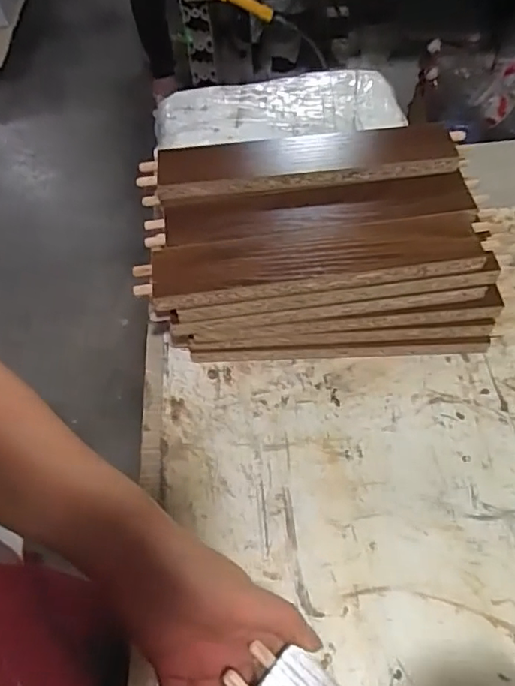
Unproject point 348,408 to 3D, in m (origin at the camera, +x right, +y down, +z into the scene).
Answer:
(0.076, 0.055, 0.452)

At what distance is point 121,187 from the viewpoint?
221.5 cm

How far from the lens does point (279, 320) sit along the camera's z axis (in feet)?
1.464

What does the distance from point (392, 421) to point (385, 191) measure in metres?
0.194

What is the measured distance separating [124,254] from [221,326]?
180.3 centimetres

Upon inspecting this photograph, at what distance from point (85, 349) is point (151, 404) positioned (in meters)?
1.254

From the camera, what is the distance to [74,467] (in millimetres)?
315

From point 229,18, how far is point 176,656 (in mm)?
1291

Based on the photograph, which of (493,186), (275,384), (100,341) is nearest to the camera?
(275,384)

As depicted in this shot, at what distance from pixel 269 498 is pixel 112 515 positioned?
140 mm

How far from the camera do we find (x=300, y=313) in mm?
440

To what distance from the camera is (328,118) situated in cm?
51.5

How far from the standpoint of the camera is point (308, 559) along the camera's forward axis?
388 millimetres

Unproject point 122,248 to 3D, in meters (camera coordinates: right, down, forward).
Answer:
(-0.533, -0.373, 2.155)

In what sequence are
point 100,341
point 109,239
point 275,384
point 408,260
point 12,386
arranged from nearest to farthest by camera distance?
1. point 12,386
2. point 408,260
3. point 275,384
4. point 100,341
5. point 109,239

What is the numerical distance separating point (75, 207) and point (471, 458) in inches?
87.56

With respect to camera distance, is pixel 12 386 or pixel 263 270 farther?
pixel 263 270

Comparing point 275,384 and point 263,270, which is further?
point 275,384

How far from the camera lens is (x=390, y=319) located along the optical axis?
0.451m

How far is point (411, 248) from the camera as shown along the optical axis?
42.6 cm

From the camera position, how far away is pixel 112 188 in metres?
2.249

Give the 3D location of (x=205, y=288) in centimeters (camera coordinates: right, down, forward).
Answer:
(-4.0, -4.1, 41.4)

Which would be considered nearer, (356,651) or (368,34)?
(356,651)
